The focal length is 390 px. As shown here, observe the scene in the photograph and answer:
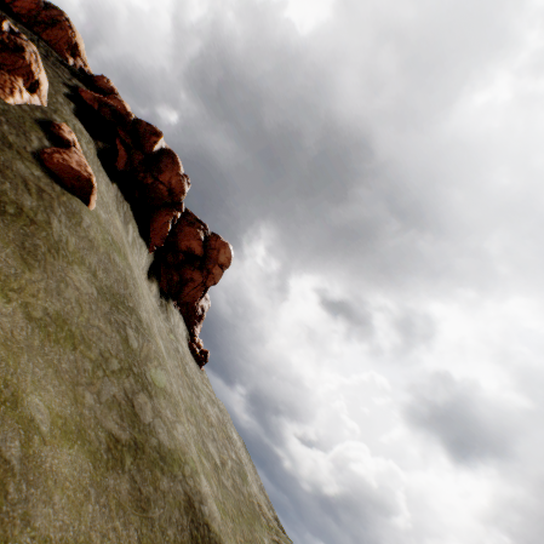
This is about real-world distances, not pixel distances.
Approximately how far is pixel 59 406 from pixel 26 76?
16.1 metres

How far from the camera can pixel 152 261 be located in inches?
1123

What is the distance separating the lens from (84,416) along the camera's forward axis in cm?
1141

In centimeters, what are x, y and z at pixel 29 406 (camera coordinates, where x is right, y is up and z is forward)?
(-621, -342, 907)

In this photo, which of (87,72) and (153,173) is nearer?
(153,173)

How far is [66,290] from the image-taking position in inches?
513

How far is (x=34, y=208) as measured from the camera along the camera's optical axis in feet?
42.6

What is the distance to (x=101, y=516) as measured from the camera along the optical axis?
1007 centimetres

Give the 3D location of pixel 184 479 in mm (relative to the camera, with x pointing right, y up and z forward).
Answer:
(-3667, -8428, 15160)

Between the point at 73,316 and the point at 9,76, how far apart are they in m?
12.2

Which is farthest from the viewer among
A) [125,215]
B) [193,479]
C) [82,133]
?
[125,215]

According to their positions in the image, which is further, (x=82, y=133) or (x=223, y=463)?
(x=223, y=463)

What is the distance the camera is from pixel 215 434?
28348 millimetres

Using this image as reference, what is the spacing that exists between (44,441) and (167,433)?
7248 millimetres

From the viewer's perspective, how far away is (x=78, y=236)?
15.1 metres

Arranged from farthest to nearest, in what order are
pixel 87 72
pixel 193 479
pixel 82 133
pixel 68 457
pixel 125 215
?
1. pixel 87 72
2. pixel 125 215
3. pixel 82 133
4. pixel 193 479
5. pixel 68 457

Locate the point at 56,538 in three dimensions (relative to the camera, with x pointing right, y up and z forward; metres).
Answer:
(-4.98, -6.10, 8.14)

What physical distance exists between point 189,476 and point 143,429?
130 inches

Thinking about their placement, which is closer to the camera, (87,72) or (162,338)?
(162,338)

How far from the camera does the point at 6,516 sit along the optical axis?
7.10 m

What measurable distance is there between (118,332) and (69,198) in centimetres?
599

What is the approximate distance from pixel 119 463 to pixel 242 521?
15853 mm

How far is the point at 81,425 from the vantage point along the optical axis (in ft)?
36.3
